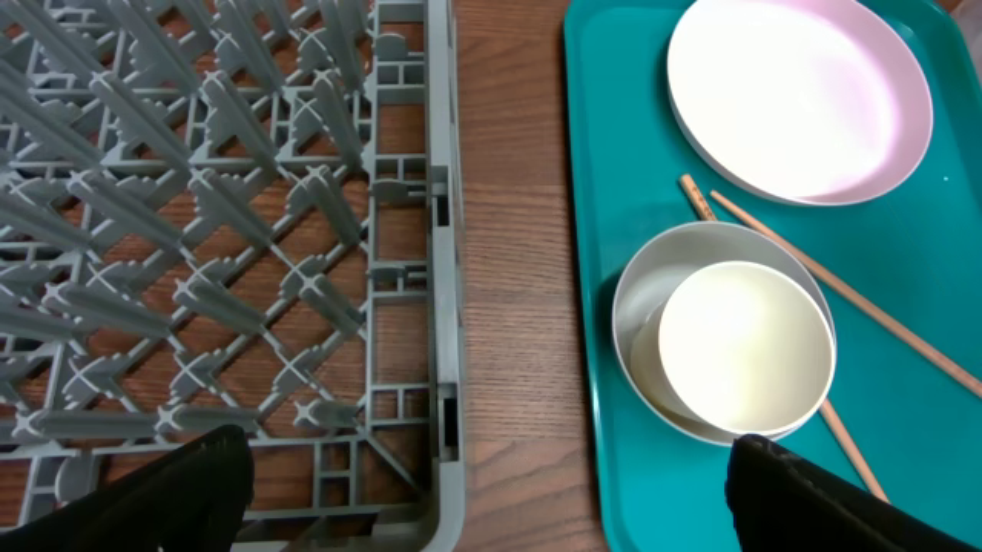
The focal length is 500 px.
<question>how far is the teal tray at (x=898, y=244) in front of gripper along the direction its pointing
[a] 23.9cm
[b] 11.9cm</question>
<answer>[a] 23.9cm</answer>
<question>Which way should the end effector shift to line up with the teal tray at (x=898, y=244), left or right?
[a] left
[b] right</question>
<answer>[b] right</answer>
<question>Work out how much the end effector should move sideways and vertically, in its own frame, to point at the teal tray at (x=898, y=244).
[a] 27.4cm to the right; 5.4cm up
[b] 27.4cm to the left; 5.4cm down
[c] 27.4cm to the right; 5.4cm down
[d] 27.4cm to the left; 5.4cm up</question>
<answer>[c] 27.4cm to the right; 5.4cm down</answer>
